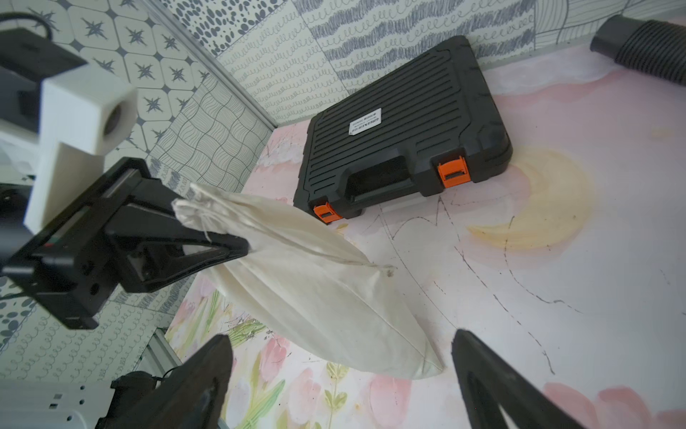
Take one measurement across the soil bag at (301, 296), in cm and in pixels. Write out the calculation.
True size ≈ 10.4 cm
Edge pixels: (278, 334), (340, 234)
Size in the image = sqrt((340 - 278)^2 + (334 - 234)^2) = 118 px
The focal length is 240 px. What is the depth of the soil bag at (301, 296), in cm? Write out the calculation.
Depth = focal length * true size / size in the image = 240 * 10.4 / 118 = 21.2 cm
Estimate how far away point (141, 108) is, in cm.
65.4
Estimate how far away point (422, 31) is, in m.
0.48
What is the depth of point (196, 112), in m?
0.76
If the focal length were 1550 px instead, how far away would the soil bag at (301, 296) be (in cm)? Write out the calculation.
Depth = focal length * true size / size in the image = 1550 * 10.4 / 118 = 136.6 cm
